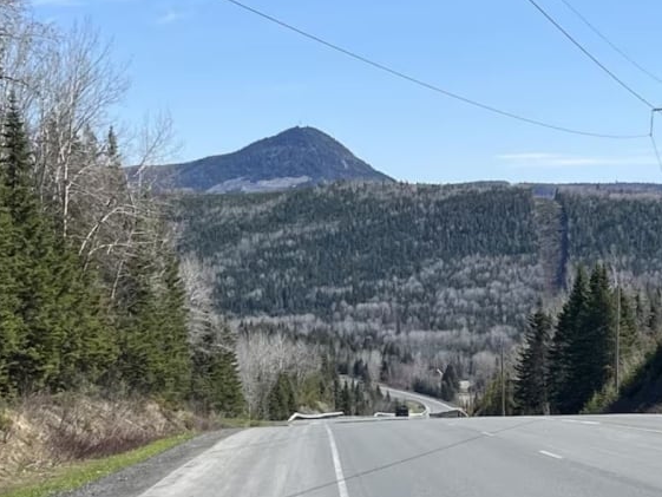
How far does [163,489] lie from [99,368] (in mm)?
25575

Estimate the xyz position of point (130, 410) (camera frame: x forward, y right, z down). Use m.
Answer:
(44.06, -8.71, 7.02)

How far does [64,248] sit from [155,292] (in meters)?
16.3

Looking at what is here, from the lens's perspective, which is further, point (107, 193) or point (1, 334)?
point (107, 193)

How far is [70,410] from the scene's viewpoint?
34269mm

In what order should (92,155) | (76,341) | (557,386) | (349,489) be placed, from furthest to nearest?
(557,386) → (92,155) → (76,341) → (349,489)

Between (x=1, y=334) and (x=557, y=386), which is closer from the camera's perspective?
(x=1, y=334)

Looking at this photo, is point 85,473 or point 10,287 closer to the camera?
point 85,473

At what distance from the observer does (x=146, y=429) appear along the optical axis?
4299 centimetres

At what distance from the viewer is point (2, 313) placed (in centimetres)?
2607

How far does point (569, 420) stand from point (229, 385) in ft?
152

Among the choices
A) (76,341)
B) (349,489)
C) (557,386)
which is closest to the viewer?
(349,489)

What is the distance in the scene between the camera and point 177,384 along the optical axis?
56.5m

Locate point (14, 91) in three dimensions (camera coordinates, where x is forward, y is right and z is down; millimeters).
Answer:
(39451, -12348, -6128)

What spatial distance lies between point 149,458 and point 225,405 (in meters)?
48.9

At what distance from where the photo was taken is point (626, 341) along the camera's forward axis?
243 ft

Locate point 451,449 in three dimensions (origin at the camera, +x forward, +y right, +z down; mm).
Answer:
(22577, 2653, 4427)

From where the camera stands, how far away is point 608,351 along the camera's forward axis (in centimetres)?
7111

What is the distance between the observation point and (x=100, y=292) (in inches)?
1702

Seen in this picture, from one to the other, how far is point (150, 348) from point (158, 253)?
627 centimetres

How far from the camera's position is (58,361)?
32048 millimetres

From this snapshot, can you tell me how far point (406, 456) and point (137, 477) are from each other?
5.52m

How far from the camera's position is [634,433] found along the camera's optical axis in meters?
24.5
